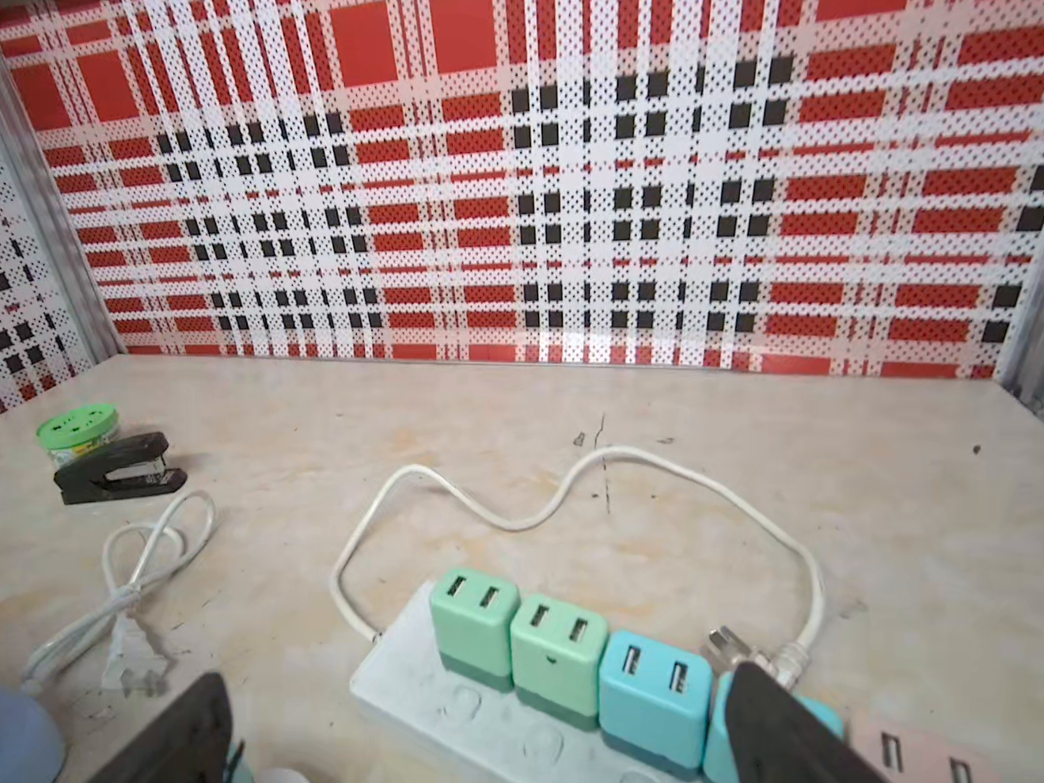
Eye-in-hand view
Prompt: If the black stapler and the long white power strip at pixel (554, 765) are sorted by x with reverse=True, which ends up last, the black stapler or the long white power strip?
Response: The black stapler

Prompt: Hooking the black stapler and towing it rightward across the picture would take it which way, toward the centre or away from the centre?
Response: Toward the centre

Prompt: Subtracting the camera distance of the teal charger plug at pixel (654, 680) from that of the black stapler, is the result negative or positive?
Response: Positive

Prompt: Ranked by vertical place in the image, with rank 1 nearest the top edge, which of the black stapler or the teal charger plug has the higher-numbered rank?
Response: The teal charger plug

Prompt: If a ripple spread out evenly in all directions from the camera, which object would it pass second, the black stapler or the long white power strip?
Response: The black stapler

